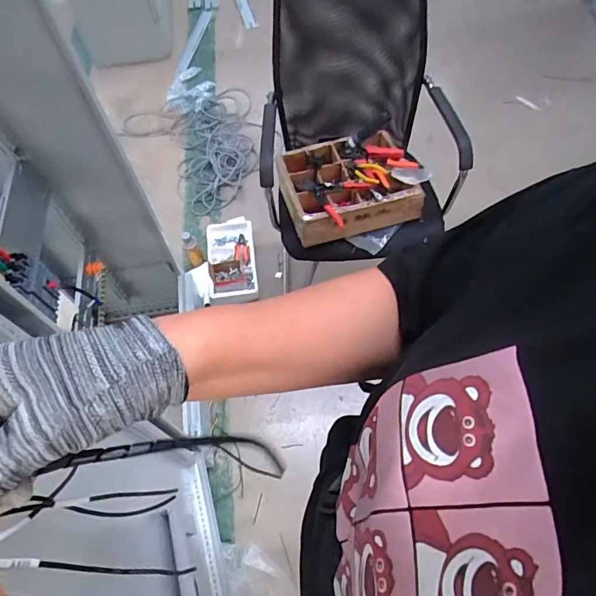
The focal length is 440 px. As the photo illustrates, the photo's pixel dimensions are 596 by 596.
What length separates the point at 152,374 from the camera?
0.224m

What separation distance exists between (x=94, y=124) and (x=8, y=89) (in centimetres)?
15.1

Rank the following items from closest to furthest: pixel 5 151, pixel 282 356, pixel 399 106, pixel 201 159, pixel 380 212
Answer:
pixel 282 356 → pixel 5 151 → pixel 380 212 → pixel 399 106 → pixel 201 159

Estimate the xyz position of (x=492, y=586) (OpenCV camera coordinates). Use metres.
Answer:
(0.077, 0.114, 0.175)

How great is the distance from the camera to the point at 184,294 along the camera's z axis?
147.1cm

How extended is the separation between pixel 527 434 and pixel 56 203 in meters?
1.157

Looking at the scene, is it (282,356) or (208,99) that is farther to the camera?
(208,99)

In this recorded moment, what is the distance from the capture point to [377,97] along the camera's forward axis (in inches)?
52.20

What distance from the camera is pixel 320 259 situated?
120.7 centimetres

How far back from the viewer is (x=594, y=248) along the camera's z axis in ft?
0.855

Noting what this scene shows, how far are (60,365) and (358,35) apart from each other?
1.337m

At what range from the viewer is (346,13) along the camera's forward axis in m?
1.190

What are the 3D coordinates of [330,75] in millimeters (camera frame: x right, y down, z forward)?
(85, -588, 1168)

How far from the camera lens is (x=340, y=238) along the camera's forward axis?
3.912 feet

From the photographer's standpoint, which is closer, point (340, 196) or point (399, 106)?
point (340, 196)

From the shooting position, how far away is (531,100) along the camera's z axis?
2.028 meters

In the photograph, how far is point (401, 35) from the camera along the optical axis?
1.350 metres

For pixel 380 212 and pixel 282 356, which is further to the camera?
pixel 380 212

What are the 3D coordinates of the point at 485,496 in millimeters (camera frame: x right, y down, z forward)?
(81, 86, 193)

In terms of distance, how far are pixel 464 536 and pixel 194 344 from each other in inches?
6.26

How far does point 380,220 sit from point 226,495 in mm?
882

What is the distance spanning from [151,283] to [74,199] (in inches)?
15.98

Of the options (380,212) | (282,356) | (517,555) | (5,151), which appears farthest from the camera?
(380,212)
